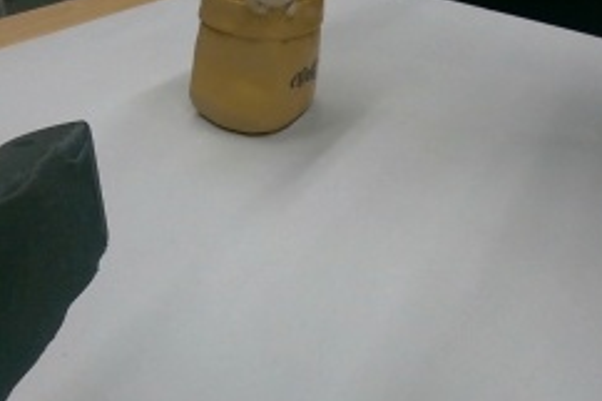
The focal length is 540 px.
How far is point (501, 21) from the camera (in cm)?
55.0
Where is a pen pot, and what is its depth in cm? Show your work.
Position in the image: (254, 70)
Edge pixels: (197, 45), (316, 59)
Size in pixels = √((316 − 197)² + (59 − 45)²) = 120 px
Real size ≈ 6.9 cm
Distance = focal length × real size ÷ size in pixels = 540 × 6.9 ÷ 120 = 31.1 cm
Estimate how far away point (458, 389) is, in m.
0.196
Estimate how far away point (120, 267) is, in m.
0.229
